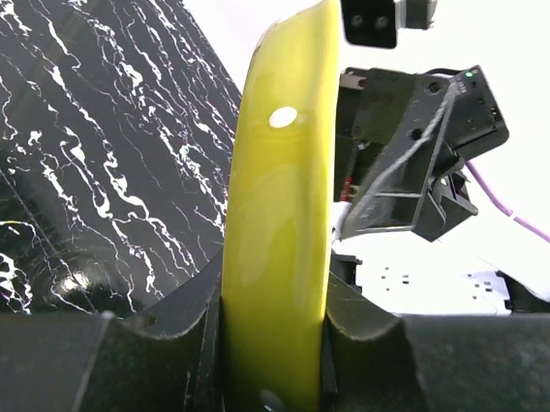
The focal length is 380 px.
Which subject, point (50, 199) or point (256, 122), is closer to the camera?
point (256, 122)

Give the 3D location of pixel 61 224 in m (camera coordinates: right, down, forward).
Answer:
(-0.230, 0.020, 0.404)

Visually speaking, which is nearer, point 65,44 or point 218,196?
point 65,44

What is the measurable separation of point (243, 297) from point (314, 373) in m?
0.022

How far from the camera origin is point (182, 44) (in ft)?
2.324

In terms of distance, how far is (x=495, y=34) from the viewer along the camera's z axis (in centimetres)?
65.6

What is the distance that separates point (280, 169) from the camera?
8.3cm

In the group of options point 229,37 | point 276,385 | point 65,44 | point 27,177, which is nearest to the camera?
point 276,385

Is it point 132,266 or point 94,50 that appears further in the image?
point 94,50

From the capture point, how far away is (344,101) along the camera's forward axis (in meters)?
0.293

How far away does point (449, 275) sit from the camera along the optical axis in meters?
0.509

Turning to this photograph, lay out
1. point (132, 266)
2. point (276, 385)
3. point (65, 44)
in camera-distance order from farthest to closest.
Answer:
1. point (65, 44)
2. point (132, 266)
3. point (276, 385)

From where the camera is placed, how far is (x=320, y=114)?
0.273 ft

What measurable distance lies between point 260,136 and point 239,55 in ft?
2.519

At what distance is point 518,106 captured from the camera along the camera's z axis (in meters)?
0.694

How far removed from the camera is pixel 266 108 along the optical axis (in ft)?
0.291

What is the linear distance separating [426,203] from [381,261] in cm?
20.5

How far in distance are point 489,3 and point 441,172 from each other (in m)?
0.487

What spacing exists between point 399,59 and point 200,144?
41.6 centimetres

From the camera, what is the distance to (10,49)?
0.438 metres

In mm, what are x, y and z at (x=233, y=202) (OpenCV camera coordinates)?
(-10, -1, 88)

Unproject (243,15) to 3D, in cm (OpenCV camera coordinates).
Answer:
(-6.4, -38.7, 75.7)

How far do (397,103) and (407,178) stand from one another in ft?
0.173
